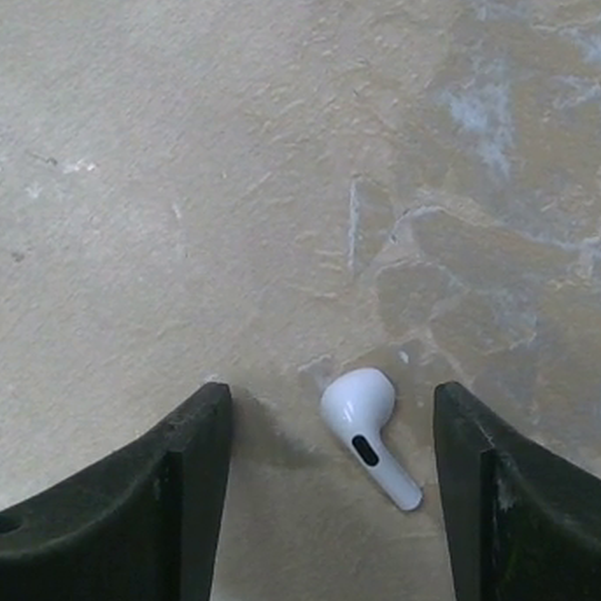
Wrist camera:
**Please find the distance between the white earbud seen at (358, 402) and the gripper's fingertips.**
Estimated at 0.2 in.

